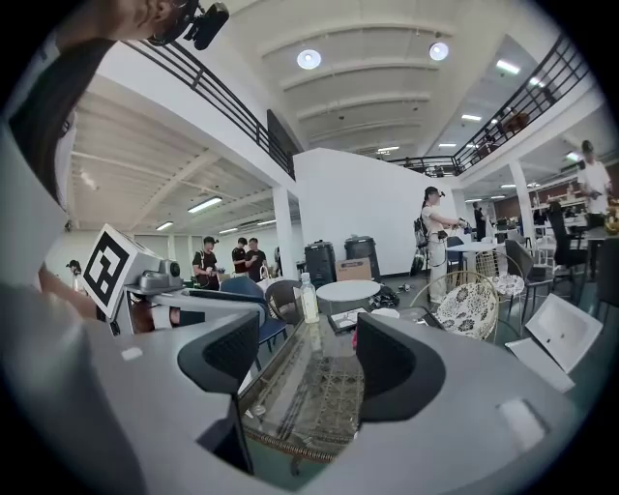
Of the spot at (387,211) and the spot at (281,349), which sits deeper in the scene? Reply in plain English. The more distant is the spot at (387,211).
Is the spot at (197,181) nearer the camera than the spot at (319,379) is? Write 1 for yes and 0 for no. 0
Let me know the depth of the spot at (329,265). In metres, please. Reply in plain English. 2.8 m from the camera.
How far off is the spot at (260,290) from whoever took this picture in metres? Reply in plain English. I'd say 1.3 m.
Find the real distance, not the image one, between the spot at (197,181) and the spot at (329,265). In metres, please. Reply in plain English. ~3.1 m
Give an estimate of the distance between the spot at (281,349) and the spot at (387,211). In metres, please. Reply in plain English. Roughly 3.5 m in a straight line.
